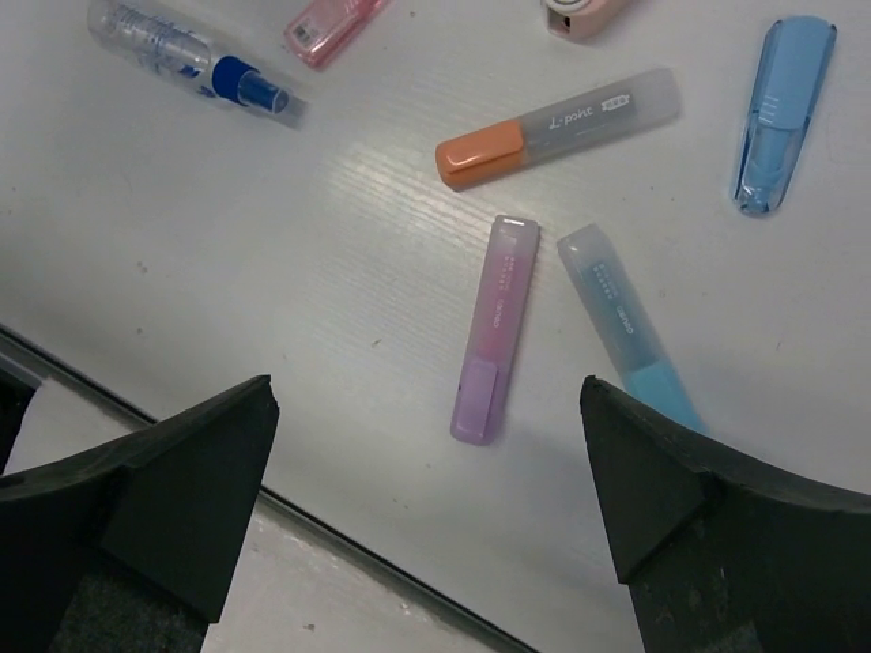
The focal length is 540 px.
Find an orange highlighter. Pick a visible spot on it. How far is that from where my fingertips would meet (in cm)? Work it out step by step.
Where the fingertips would meet: pixel (426, 391), depth ≈ 14.9 cm
Orange highlighter: pixel (558, 127), depth ≈ 25.6 cm
Forward = object depth − fingertip depth = 25.6 − 14.9 = 10.7 cm
Right of the fingertips ≈ 5.9 cm
Down from the fingertips ≈ -11.3 cm
Distance = √(forward² + right² + down²) = √(10.7² + 5.9² + (-11.3)²) = 16.6 cm
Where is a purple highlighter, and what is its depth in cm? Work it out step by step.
Position in the image: (493, 333)
Edges: (471, 444), (519, 219)
Size in pixels = √((519 − 471)² + (444 − 219)²) = 230 px
Physical size ≈ 11.6 cm
Distance = focal length × physical size / size in pixels = 540 × 11.6 / 230 = 27.2 cm
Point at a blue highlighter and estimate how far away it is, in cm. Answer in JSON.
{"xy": [626, 327], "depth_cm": 25.1}
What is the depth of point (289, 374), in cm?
31.0
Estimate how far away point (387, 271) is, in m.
0.29
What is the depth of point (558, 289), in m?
0.27
